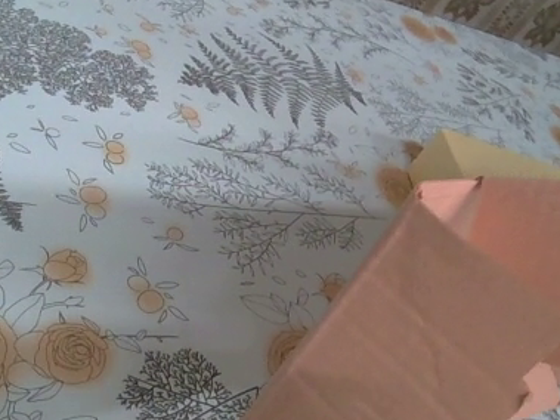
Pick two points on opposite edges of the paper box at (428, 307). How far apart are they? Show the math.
Real size ~ 4.7 cm
Edges: (379, 242), (511, 415)
Size in pixels = sqrt((511 - 379)**2 + (415 - 242)**2) = 218 px
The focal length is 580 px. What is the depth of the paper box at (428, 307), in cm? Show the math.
Depth = focal length * real size / size in pixels = 580 * 4.7 / 218 = 12.5 cm
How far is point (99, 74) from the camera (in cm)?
32.9
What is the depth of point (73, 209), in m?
0.264
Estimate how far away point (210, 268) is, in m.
0.278
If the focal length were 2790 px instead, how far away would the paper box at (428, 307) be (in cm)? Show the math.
Depth = focal length * real size / size in pixels = 2790 * 4.7 / 218 = 60.2 cm
